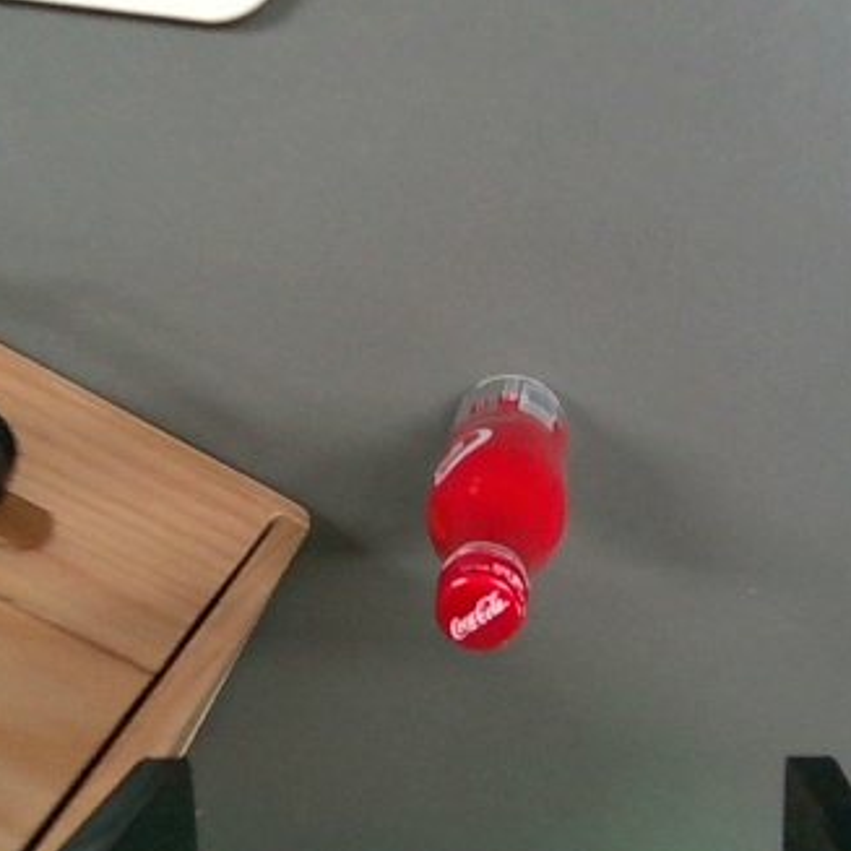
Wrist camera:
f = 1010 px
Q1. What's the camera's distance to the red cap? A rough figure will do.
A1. 30 centimeters

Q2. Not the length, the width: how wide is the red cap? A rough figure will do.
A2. 3 centimeters

